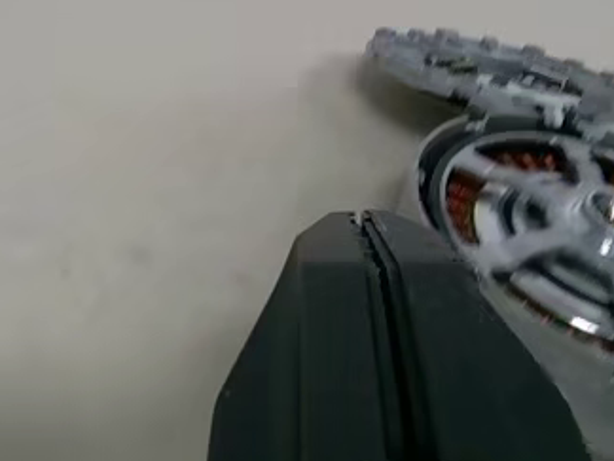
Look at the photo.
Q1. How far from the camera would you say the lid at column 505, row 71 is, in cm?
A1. The depth is 22.7 cm.

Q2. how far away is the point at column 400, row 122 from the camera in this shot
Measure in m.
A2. About 0.240 m.

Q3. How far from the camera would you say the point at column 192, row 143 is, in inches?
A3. It's about 8.4 in away.

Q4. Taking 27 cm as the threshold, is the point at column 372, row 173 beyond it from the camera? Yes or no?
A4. no

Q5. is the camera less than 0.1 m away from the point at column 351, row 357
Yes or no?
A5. yes

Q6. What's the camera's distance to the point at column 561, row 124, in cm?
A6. Roughly 21.1 cm.

